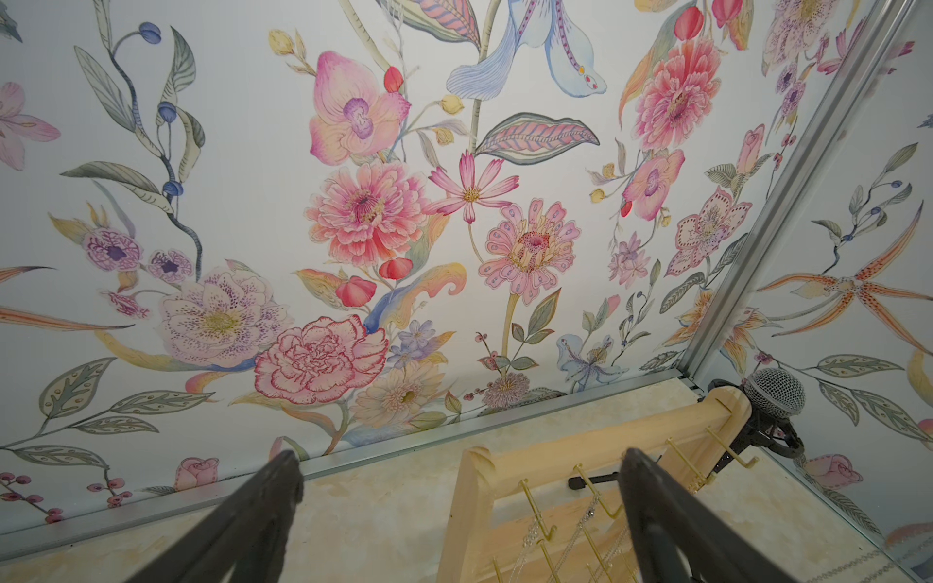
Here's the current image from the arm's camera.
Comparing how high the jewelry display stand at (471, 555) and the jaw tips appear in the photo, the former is lower.
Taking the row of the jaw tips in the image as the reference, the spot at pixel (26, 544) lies below it.
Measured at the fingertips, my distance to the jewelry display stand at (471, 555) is 14.6 centimeters.
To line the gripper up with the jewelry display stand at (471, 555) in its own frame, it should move 0.6 centimeters to the right and 13.9 centimeters down.
